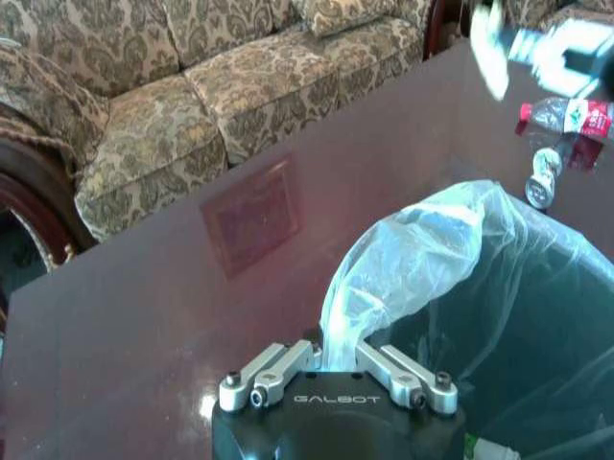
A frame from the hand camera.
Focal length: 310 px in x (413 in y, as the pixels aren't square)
Measured from the camera, the farther of the dark worktop at column 173, row 316 and the surface at column 284, row 192 is the surface at column 284, row 192.
Looking through the camera, the red-labelled bottle at column 565, row 117 is about 77.0 centimeters away.
In camera coordinates, the surface at column 64, row 249 has a depth of 110.5 centimeters.
From the lens, the surface at column 29, row 413 is about 51.9 centimeters away.
In the real scene, the dark worktop at column 173, row 316 and the surface at column 29, row 413 are separated by 24.3 centimeters, point to point.
The distance from the camera to the surface at column 68, row 202 is 106.5 centimeters.
